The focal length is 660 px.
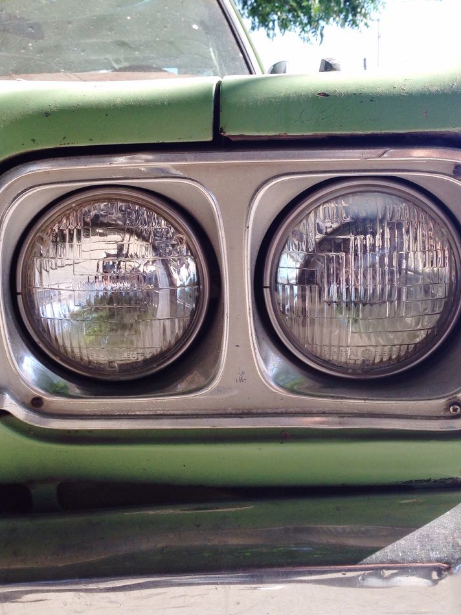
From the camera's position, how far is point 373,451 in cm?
106

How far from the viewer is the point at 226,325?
1.02 m

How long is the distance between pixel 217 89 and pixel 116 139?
0.17 metres

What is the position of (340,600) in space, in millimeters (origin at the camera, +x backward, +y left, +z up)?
(-969, -156, -414)

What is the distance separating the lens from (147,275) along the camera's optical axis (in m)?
1.05

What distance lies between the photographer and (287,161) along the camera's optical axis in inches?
37.6

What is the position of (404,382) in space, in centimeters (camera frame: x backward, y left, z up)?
(-109, -29, -12)

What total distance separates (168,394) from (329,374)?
27cm

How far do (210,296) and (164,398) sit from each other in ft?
0.60

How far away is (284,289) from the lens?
3.52 feet

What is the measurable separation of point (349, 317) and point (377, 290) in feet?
0.20

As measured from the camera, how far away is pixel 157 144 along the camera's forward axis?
38.5 inches

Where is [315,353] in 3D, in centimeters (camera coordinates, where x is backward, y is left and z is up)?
(-110, -14, -8)

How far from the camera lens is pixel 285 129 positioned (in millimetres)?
941

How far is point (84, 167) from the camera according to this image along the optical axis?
3.15 feet

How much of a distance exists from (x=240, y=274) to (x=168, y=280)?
127 mm

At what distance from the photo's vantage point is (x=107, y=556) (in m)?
0.98

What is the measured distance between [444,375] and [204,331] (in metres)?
0.39
